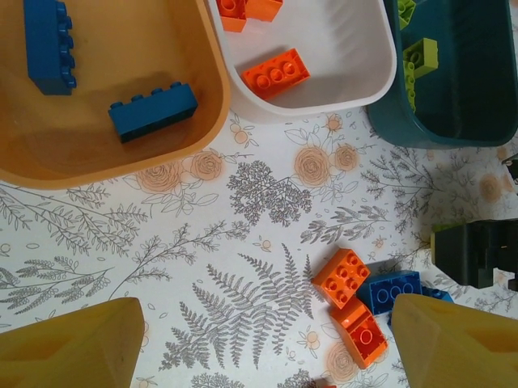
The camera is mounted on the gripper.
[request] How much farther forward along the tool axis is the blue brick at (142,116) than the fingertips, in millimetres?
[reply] about 165 mm
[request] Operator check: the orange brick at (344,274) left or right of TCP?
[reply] right
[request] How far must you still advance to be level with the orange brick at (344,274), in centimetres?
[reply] about 16.3 cm
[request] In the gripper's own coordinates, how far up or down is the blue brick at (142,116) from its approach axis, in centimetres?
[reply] up: 2.2 cm
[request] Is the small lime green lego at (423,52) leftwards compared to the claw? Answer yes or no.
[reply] no
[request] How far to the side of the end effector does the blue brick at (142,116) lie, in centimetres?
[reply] left: 9.1 cm
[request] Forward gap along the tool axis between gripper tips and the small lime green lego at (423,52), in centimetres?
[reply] about 30.5 cm
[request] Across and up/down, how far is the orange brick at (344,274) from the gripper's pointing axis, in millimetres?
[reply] right: 75 mm, down: 124 mm
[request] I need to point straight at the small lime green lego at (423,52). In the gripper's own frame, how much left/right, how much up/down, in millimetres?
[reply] right: 174 mm, up: 62 mm
